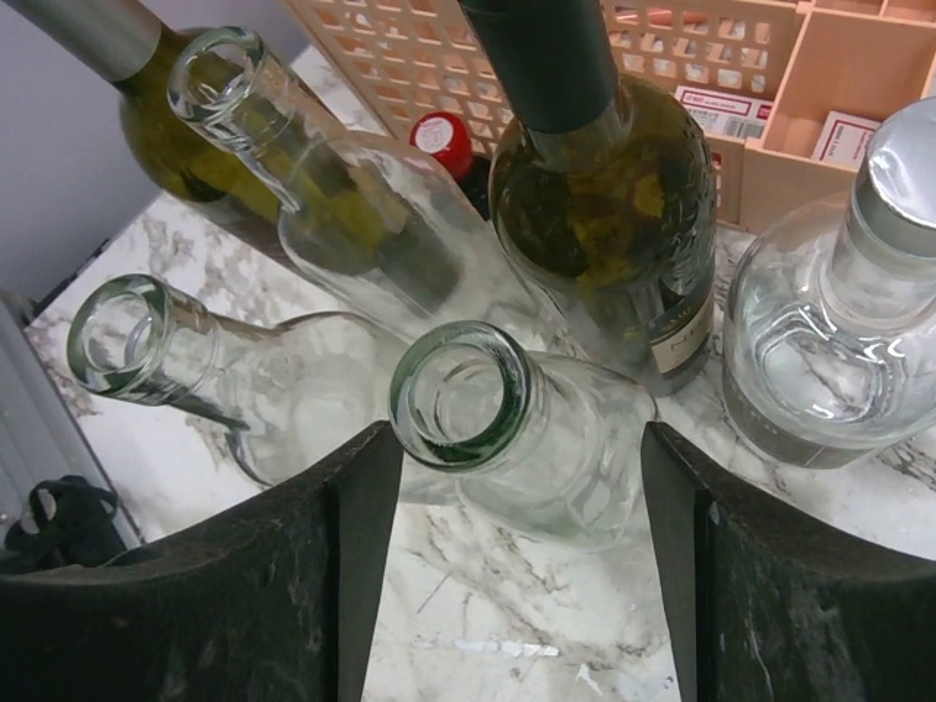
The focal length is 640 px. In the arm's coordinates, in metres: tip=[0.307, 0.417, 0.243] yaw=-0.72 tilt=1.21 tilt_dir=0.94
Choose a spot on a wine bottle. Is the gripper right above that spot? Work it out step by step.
Wine bottle: pixel (106, 29)
Going straight down, the gripper lands at: (523, 435)
Offset right in the picture: about -0.136 m
Offset up in the picture: about 0.136 m
Picture right, in the arm's axes = (cos(yaw), sin(yaw)) = (cos(-0.72), sin(-0.72)) = (0.752, -0.659)
Picture up, in the arm's axes = (-sin(yaw), cos(yaw)) = (0.659, 0.752)
Move = offset right * picture right + offset up * picture up = -0.136 * (0.752, -0.659) + 0.136 * (0.659, 0.752) = (-0.013, 0.192) m
Target = tip + move = (0.307, 0.417) + (-0.013, 0.192) = (0.294, 0.609) m
Length of the move = sqrt((-0.013)^2 + 0.192^2) = 0.192 m
Lined up (within 0.02 m)? 0.192 >= 0.02, so no
